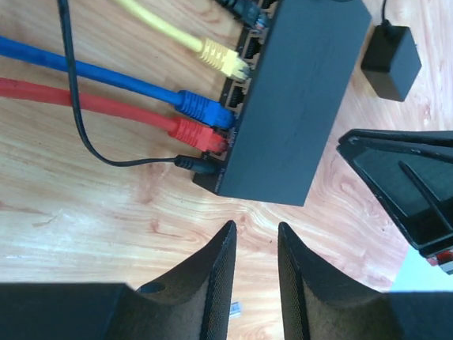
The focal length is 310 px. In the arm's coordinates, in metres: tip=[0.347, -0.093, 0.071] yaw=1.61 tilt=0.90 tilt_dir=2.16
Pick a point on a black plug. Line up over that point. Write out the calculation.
Black plug: pixel (390, 66)
Going straight down, the gripper lands at: (180, 190)
Error right in the image ≈ 0.211 m
Error up in the image ≈ 0.065 m
Image right, in the arm's axes = (cos(yaw), sin(yaw)) = (cos(1.61), sin(1.61)) = (-0.039, 0.999)
Image up, in the arm's axes = (-sin(yaw), cos(yaw)) = (-0.999, -0.039)
Move = error right * image right + error up * image up = 0.211 * (-0.039, 0.999) + 0.065 * (-0.999, -0.039) = (-0.073, 0.208) m
Target = tip + move = (0.347, -0.093) + (-0.073, 0.208) = (0.274, 0.115) m
Length of the move = sqrt((-0.073)^2 + 0.208^2) = 0.220 m
Lined up to begin with (within 0.02 m)? 0.220 >= 0.02, so no
